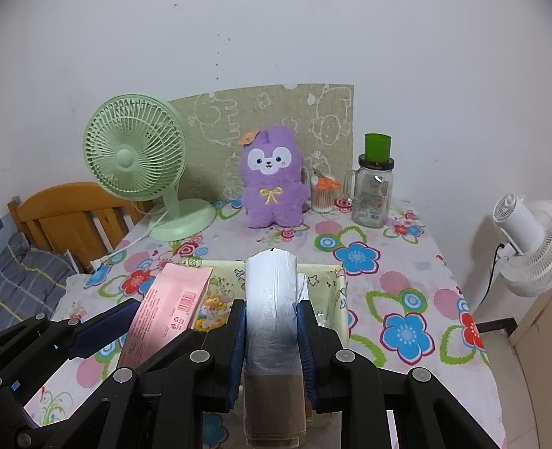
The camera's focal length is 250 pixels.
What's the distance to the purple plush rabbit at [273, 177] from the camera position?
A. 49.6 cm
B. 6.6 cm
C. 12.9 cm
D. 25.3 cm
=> A. 49.6 cm
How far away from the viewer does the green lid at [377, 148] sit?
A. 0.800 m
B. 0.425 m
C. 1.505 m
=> B. 0.425 m
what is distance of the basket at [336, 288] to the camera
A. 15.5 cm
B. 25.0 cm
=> B. 25.0 cm
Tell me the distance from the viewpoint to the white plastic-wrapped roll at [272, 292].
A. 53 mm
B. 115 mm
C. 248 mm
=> B. 115 mm
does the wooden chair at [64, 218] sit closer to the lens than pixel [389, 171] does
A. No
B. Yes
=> A. No
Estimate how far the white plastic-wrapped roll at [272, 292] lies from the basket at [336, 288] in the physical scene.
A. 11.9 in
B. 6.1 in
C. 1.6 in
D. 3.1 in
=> B. 6.1 in
